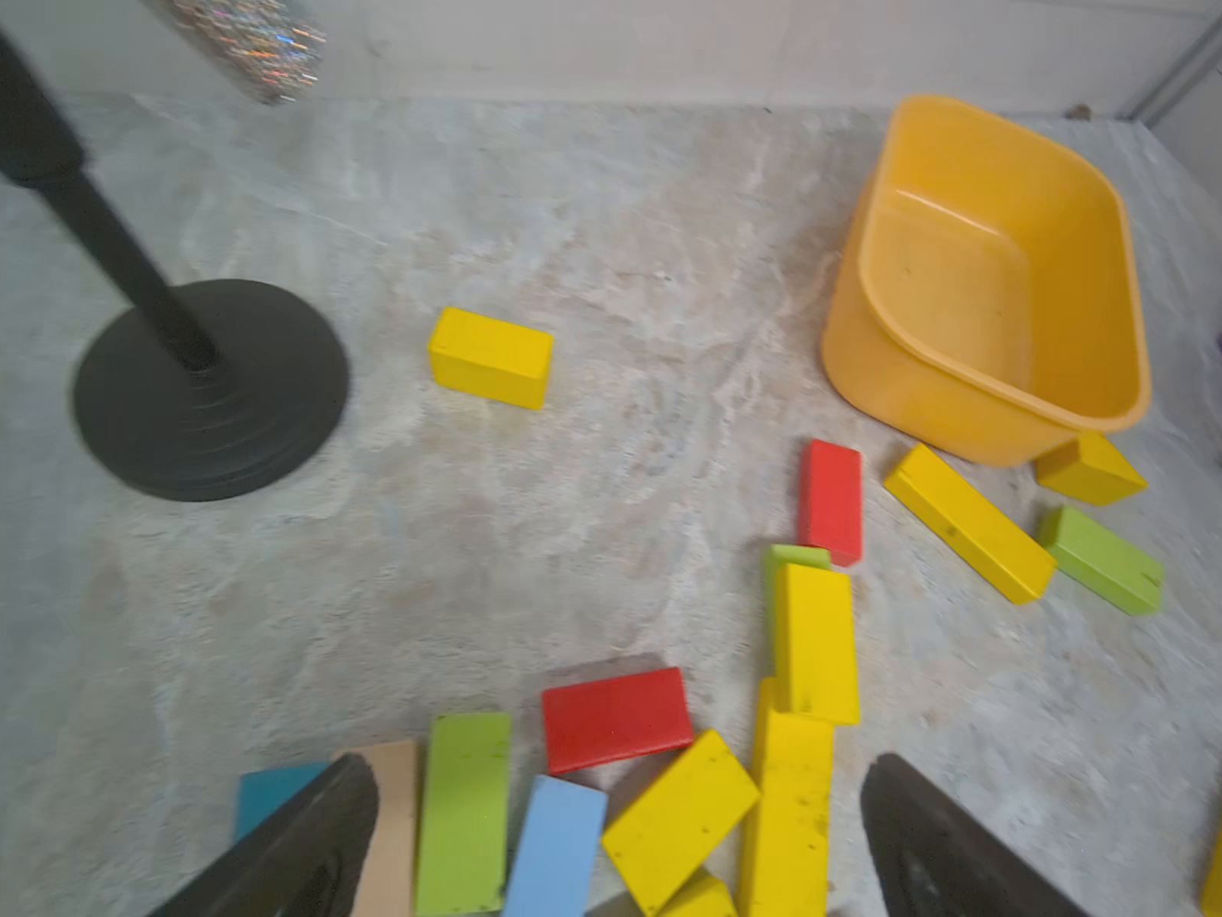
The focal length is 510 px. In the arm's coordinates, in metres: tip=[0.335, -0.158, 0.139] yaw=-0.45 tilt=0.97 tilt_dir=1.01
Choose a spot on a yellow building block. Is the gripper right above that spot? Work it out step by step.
Yellow building block: pixel (670, 829)
Where the gripper would land: (574, 771)
Gap right in the picture ≈ 0.035 m
Gap up in the picture ≈ -0.017 m
Picture right, in the arm's axes = (cos(yaw), sin(yaw)) = (cos(-0.45), sin(-0.45)) = (0.900, -0.435)
Picture up, in the arm's axes = (-sin(yaw), cos(yaw)) = (0.435, 0.900)
Move = gap right × picture right + gap up × picture up = 0.035 × (0.900, -0.435) + (-0.017) × (0.435, 0.900) = (0.024, -0.031) m
New position = tip + move = (0.335, -0.158) + (0.024, -0.031) = (0.359, -0.189) m
Distance to move = √(0.024² + (-0.031)²) = 0.039 m
Lined up (within 0.02 m)? 0.039 ≥ 0.02, so no
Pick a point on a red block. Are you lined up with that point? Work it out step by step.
Red block: pixel (619, 717)
Where the gripper would land: (574, 771)
Gap right in the picture ≈ 0.016 m
Gap up in the picture ≈ 0.017 m
Picture right, in the arm's axes = (cos(yaw), sin(yaw)) = (cos(-0.45), sin(-0.45)) = (0.900, -0.435)
Picture up, in the arm's axes = (-sin(yaw), cos(yaw)) = (0.435, 0.900)
Move = gap right × picture right + gap up × picture up = 0.016 × (0.900, -0.435) + 0.017 × (0.435, 0.900) = (0.022, 0.008) m
New position = tip + move = (0.335, -0.158) + (0.022, 0.008) = (0.357, -0.150) m
Distance to move = √(0.022² + 0.008²) = 0.023 m
Lined up (within 0.02 m)? 0.023 ≥ 0.02, so no
